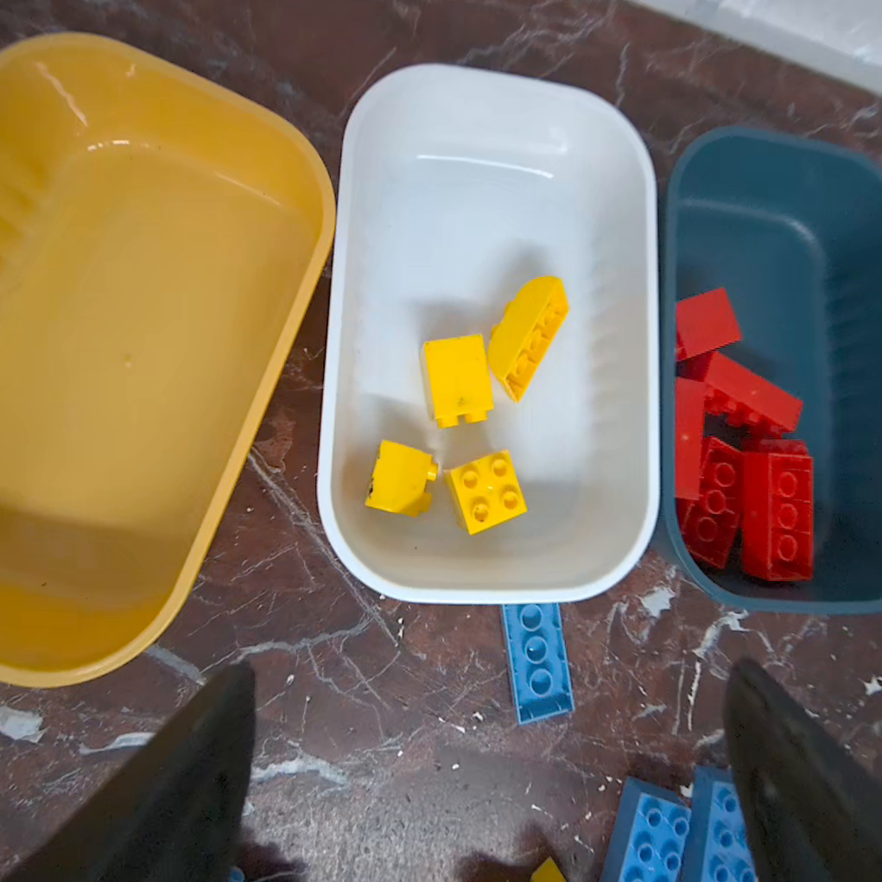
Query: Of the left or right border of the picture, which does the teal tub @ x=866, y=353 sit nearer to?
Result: Right
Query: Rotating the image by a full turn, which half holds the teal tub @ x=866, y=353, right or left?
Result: Right
